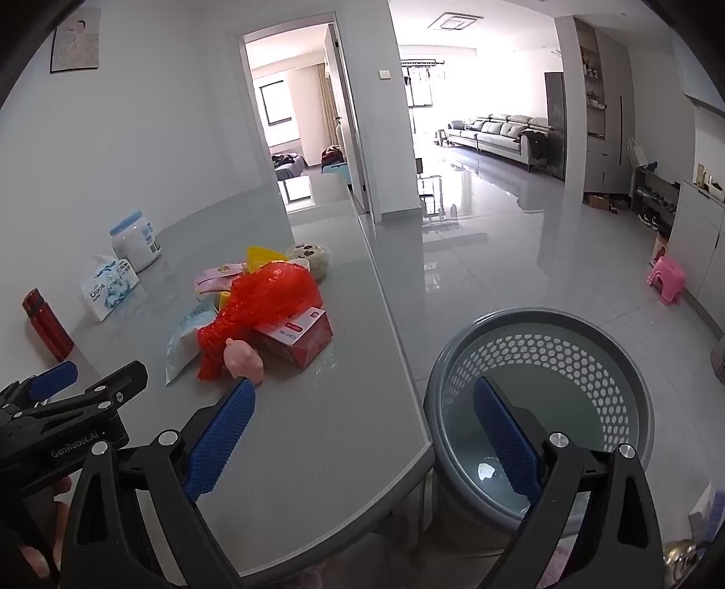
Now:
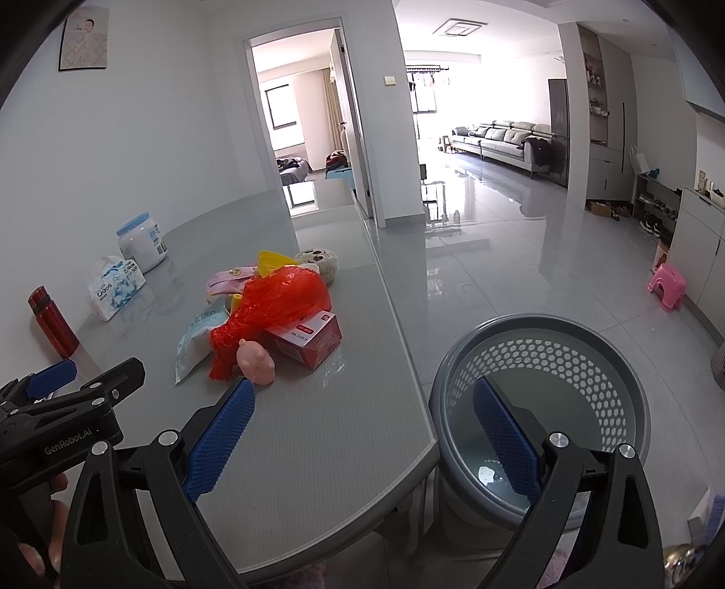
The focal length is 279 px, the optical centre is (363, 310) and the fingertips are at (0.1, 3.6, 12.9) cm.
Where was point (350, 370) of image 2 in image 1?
[342, 368]
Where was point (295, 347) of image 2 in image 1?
[284, 346]
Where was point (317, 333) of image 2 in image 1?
[306, 330]
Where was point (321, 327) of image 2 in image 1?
[310, 325]
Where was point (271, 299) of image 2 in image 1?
[257, 296]
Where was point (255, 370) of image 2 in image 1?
[242, 370]
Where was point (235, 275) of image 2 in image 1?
[223, 272]
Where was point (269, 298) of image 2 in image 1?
[256, 295]
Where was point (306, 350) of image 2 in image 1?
[295, 348]
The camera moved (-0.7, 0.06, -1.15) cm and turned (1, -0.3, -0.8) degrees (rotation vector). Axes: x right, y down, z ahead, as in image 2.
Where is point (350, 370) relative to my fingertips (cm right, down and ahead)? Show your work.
In image 1: (342, 368)
Lens distortion: small
Without the rotation = (342, 368) rotated by (-1, 0.3, 0.8) degrees = (343, 373)
Disparity in x = 343 - 350 = -7 px, too small to triangulate
Depth by eye ≈ 27.5 cm
Right of the camera = (x - centre x) * depth / focal length = (350 - 363) * 27.5 / 279 = -1.3 cm
Down from the camera = (y - centre y) * depth / focal length = (370 - 310) * 27.5 / 279 = 5.9 cm
From the fingertips = (right, down, depth) - fingertips = (-1.3, 5.9, 27.5) - (0.1, 3.6, 12.9) = (-1.4, 2.3, 14.6) cm
Between the fingers? no
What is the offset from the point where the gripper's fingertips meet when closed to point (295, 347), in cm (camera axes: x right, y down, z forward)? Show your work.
In image 1: (284, 346)
Lens distortion: too large to triangulate
Depth by eye ≈ 26.2 cm
Right of the camera ≈ -6.5 cm
Down from the camera ≈ 3.6 cm
From the fingertips = (right, down, depth) - fingertips = (-6.5, 3.6, 26.2) - (0.1, 3.6, 12.9) = (-6.6, 0.0, 13.3) cm
Between the fingers? no
